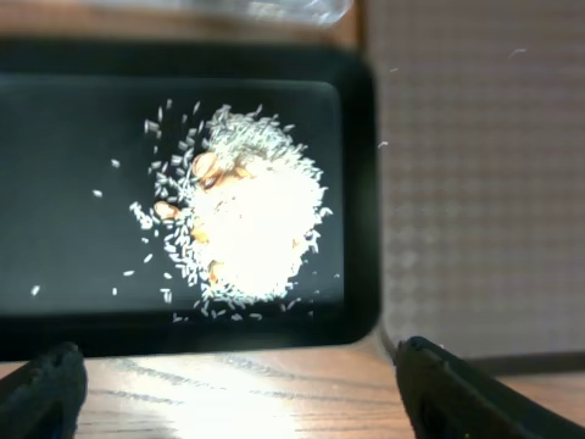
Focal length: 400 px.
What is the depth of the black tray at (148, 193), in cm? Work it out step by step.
True size ≈ 19.6 cm
Endpoints: (148, 42), (148, 354)
Size in pixels = 354 - 42 = 312 px
Depth = focal length × true size / size in pixels = 400 × 19.6 / 312 = 25.1 cm
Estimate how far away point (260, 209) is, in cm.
26.8
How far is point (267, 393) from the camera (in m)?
0.28
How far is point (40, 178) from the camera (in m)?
0.26
